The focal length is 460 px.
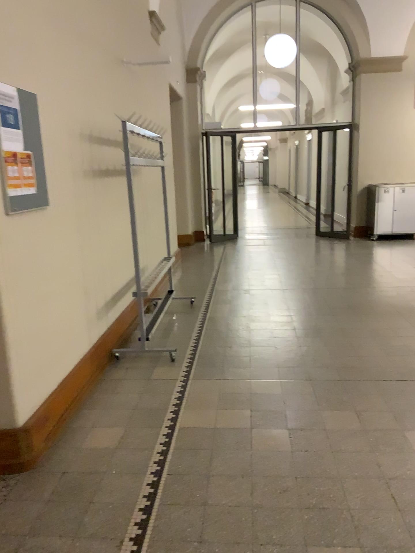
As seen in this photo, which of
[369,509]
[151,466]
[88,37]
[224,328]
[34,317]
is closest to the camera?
[369,509]

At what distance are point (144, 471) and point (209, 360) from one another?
4.36 ft

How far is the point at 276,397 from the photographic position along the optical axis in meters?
2.86

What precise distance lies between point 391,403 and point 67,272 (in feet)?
6.88

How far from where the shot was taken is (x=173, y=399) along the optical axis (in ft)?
9.47

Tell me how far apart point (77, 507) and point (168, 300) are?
3.08 m

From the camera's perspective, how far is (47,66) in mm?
2590

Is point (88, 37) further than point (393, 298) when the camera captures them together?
No

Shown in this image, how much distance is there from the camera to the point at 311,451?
2.30 metres

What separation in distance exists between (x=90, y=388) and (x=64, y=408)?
405mm

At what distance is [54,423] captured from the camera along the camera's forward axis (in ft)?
8.23

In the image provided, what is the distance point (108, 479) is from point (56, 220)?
1.44 m

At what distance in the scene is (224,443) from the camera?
7.90ft

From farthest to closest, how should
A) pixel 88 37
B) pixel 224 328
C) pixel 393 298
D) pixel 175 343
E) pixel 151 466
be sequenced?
pixel 393 298
pixel 224 328
pixel 175 343
pixel 88 37
pixel 151 466

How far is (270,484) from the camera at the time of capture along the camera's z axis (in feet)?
6.80

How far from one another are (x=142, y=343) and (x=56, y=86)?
77.8 inches

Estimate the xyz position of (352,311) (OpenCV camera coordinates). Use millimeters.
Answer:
(1399, 391, 4426)

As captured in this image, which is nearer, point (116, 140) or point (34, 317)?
point (34, 317)

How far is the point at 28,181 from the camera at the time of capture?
2.30 m

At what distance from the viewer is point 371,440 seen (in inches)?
93.3

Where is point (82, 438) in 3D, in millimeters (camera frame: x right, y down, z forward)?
(-675, 912, 2498)

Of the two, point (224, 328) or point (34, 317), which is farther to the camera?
point (224, 328)

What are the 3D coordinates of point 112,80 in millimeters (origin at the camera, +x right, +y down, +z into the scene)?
(-789, -1597, 3861)
